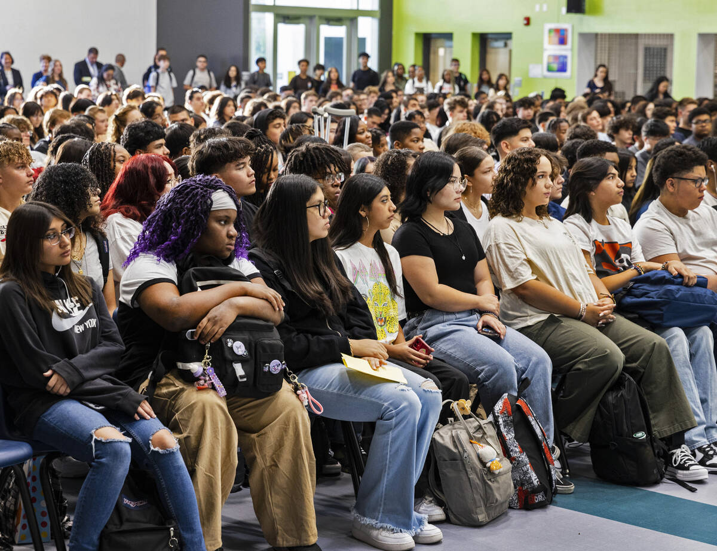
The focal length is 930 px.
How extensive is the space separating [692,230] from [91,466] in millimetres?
3470

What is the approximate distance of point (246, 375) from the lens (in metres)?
2.99

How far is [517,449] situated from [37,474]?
1.81 meters

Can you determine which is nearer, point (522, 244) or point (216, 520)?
point (216, 520)

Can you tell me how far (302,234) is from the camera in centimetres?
344

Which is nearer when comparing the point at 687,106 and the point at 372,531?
the point at 372,531

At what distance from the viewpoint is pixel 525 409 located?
3797mm

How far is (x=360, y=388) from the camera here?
3.35 m

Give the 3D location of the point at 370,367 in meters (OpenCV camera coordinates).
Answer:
(0.04, 0.33, 3.35)

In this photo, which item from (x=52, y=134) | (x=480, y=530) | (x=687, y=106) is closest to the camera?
(x=480, y=530)

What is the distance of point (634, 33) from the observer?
1992 cm

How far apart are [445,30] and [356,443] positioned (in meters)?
20.3

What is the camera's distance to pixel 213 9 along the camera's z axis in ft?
68.2

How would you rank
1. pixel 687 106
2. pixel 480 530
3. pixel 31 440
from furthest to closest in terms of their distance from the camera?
pixel 687 106 → pixel 480 530 → pixel 31 440

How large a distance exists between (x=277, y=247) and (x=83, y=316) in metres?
0.81

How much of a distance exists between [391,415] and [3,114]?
6.53 metres

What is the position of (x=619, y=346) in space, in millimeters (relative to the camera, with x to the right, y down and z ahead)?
(1215, 328, 4320)

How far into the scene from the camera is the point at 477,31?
22.2 metres

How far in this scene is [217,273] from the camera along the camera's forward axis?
3104 mm

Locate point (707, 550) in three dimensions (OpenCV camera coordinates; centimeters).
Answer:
(126, 99, 335)

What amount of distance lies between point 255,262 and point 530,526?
145cm

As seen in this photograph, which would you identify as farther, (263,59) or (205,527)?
(263,59)

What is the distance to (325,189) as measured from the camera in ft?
14.4
